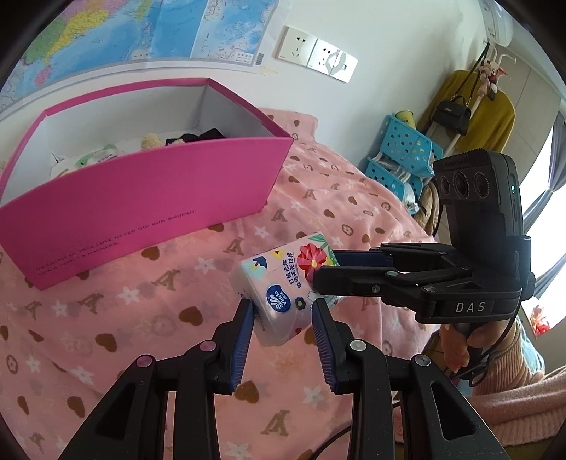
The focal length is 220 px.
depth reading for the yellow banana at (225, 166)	No yellow banana in this image.
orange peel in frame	No.
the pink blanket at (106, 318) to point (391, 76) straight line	0.897 m.
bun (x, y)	Not in the image.
